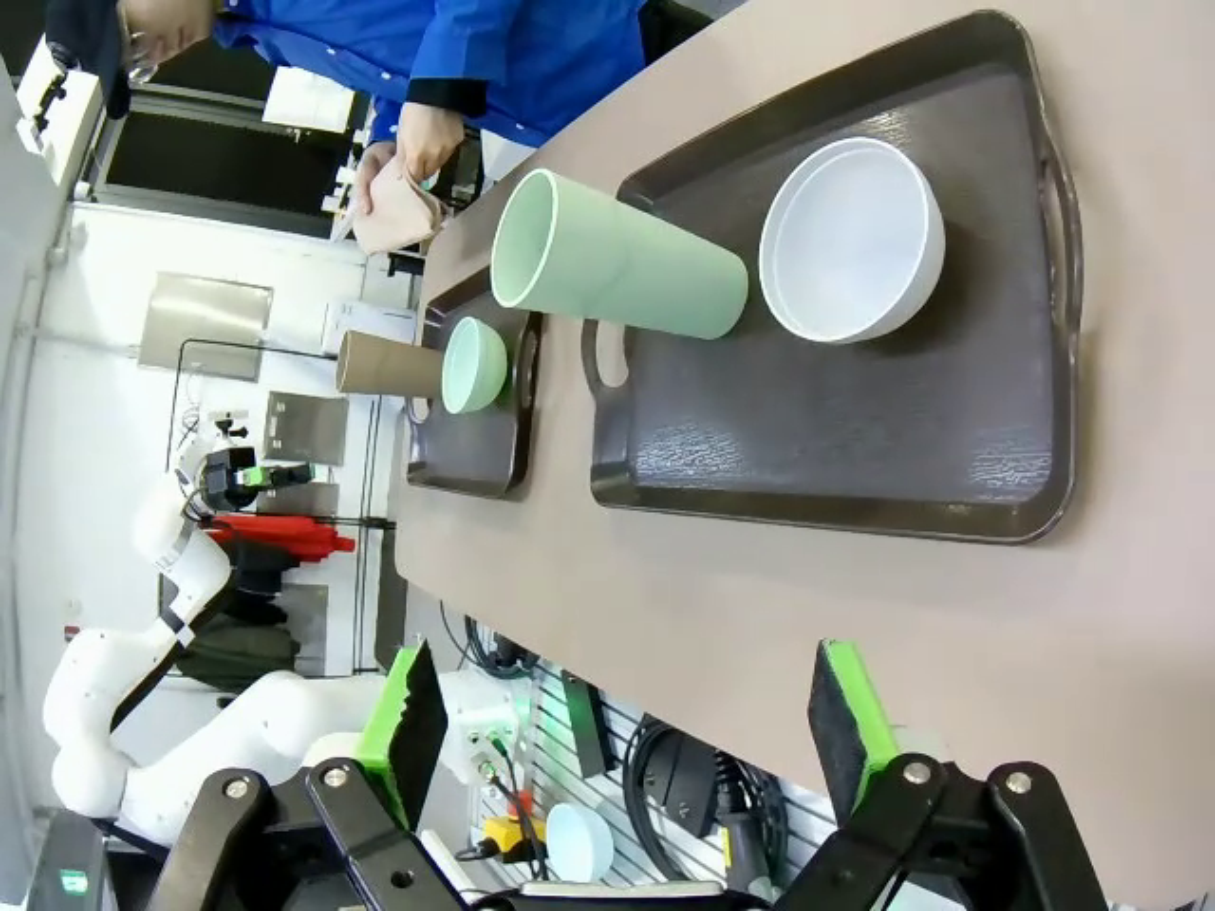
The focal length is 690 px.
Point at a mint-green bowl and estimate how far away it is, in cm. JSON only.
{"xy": [475, 359], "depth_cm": 80.6}
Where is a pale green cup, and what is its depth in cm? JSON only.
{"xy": [576, 251], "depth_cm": 37.5}
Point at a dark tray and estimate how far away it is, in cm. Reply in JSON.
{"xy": [934, 427], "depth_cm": 33.6}
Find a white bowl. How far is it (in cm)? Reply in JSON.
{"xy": [855, 228], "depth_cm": 37.1}
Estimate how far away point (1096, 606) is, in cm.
25.4
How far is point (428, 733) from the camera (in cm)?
13.8
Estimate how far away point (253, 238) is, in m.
3.985
